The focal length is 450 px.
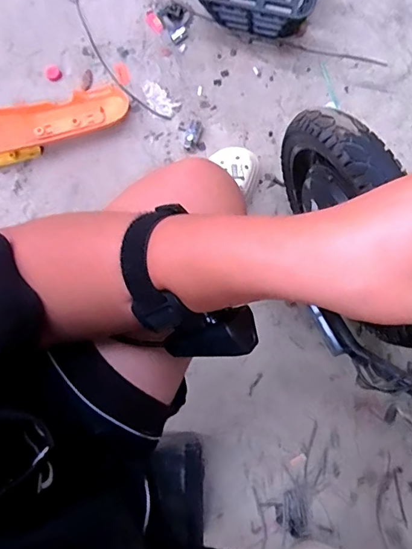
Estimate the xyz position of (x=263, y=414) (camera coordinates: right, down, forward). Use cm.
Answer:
(11.4, 27.3, 88.2)

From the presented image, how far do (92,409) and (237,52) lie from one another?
0.900m

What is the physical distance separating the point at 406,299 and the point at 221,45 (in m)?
0.971

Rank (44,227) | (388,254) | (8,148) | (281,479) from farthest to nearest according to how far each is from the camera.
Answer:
(8,148)
(281,479)
(44,227)
(388,254)

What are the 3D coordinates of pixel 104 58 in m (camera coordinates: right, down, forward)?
(-0.241, -0.512, 1.047)

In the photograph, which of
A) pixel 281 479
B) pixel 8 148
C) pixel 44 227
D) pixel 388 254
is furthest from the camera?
pixel 8 148

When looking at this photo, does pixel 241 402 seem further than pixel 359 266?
Yes

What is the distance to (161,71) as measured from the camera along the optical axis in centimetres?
101.6

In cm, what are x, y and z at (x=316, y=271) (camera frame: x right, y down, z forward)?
(5.8, -0.2, 23.0)

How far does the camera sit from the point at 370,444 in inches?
33.72

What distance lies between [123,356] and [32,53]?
37.17 inches

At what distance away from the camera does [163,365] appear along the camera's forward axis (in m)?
0.431

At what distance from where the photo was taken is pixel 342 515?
84.6 centimetres

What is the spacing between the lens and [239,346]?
32.1 cm

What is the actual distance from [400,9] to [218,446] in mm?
1085

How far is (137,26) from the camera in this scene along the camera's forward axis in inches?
40.80

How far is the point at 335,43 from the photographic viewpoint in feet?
3.308

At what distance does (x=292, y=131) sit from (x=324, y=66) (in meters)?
0.429

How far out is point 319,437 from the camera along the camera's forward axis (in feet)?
2.840

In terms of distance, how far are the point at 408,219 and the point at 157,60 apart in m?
0.959

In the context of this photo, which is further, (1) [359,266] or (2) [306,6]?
(2) [306,6]

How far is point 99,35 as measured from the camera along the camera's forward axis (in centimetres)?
104.0

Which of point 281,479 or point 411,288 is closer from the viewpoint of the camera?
point 411,288
